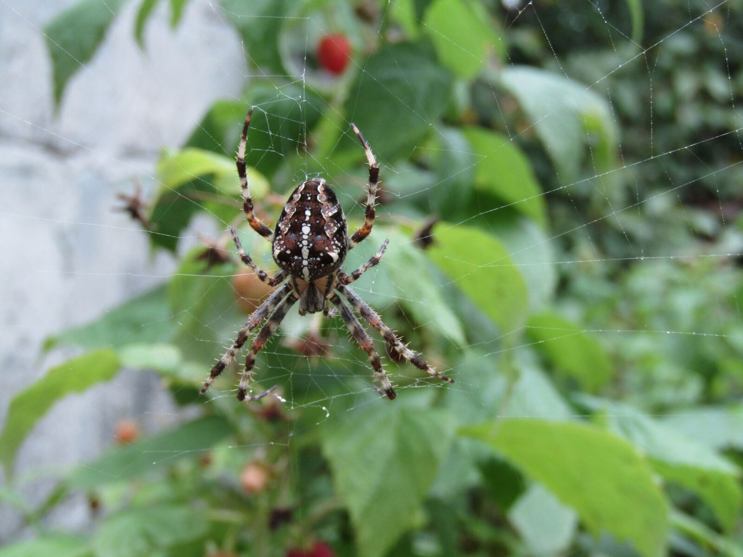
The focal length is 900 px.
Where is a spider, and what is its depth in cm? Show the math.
Pixel: (312, 271)
Endpoints: (252, 111), (377, 391)
Size in the image = √((377 − 252)² + (391 − 111)²) = 307 px
Physical size ≈ 3.8 cm
Depth = focal length × physical size ÷ size in the image = 900 × 3.8 ÷ 307 = 11.1 cm
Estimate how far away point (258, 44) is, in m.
0.104
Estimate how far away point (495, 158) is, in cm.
12.3
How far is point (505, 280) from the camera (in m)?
0.100
